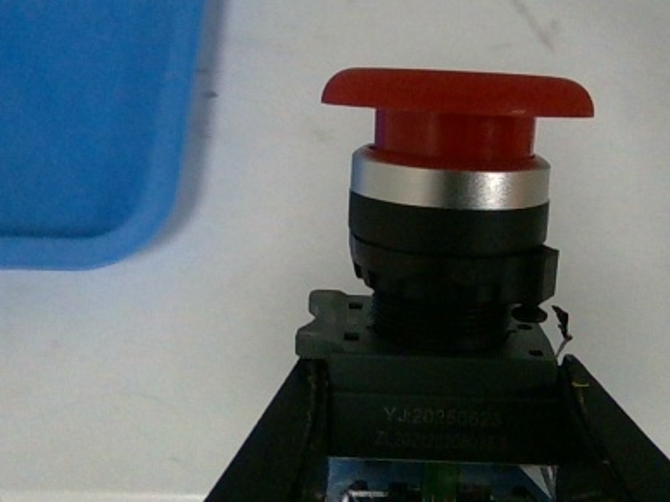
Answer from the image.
Does the camera see point 139,257 from a shorter distance than the button seen at 449,216? Write 1 for yes and 0 for no. 0
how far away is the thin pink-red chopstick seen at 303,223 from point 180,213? Not in frame.
Now determine: point 394,61 or point 164,356, which is farther from the camera? Point 394,61.
Give the pixel coordinates of a blue tray. 23,130
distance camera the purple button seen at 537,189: No purple button in view.
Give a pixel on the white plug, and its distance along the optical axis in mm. Not visible.
